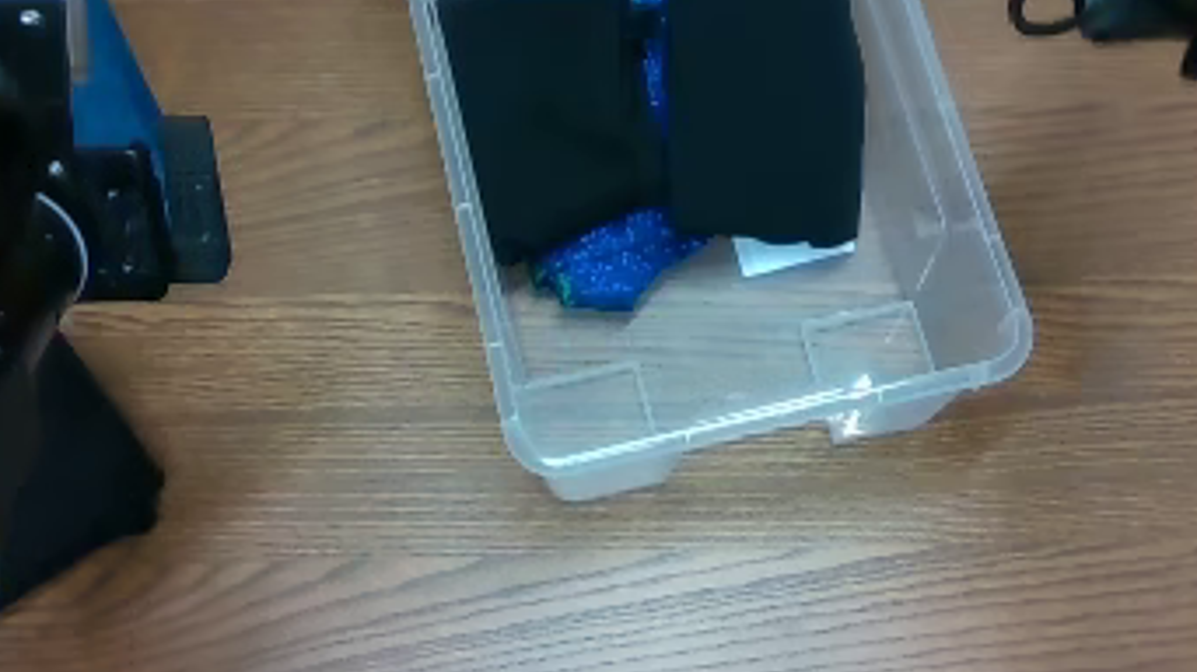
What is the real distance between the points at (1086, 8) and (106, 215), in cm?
42.3
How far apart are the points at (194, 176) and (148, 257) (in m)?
0.037
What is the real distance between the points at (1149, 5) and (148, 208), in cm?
43.4
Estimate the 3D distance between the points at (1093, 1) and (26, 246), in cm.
45.5
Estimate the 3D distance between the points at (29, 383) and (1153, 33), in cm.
49.3
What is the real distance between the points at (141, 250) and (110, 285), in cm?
2.1
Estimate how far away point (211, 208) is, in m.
0.639
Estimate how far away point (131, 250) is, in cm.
62.6
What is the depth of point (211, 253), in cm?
64.9
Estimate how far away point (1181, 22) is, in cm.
69.8
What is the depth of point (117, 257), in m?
0.627
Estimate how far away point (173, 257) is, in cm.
65.0
